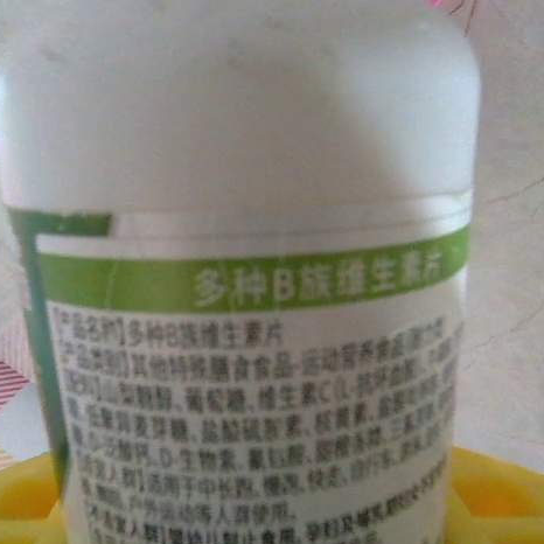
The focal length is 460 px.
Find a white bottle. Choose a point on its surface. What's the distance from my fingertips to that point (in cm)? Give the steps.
Where the fingertips would meet: at (262, 455), depth: about 9.3 cm
White bottle: at (237, 178), depth: about 4.2 cm
Forward = object depth - fingertip depth = 4.2 - 9.3 = -5.1 cm
Right of the fingertips: about -0.3 cm
Down from the fingertips: about -4.5 cm
Total distance = sqrt(forward^2 + right^2 + down^2) = sqrt((-5.1)^2 + (-0.3)^2 + (-4.5)^2) = 6.8 cm
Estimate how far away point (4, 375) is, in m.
0.637
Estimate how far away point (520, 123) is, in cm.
9.3
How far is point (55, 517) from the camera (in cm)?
6.1
